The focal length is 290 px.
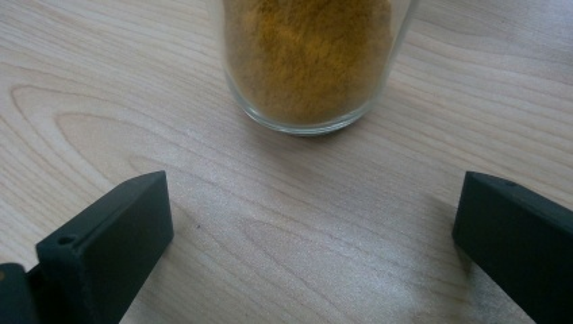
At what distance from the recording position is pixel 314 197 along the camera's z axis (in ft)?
0.273

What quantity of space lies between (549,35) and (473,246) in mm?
103

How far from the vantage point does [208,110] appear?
9.8 centimetres

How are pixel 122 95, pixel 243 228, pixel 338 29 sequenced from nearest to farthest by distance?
pixel 338 29 < pixel 243 228 < pixel 122 95

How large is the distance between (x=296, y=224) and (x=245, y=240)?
0.047 ft

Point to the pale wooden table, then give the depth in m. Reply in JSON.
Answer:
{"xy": [270, 228], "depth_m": 0.079}

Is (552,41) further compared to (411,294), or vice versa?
(552,41)

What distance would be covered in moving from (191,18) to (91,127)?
5.9 centimetres

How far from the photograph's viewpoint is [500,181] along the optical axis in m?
0.062

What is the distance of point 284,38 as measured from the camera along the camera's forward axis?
59 millimetres

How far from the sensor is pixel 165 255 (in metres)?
0.076

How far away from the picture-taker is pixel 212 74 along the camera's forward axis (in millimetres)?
105

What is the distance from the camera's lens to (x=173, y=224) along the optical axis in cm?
8.0

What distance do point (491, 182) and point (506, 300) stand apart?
32 millimetres

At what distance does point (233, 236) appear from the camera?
0.078 metres

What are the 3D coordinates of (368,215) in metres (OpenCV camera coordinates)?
(0.023, 0.015, 0.081)

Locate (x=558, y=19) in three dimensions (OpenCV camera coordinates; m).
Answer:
(0.109, -0.057, 0.117)

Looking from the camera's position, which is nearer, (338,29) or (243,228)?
(338,29)
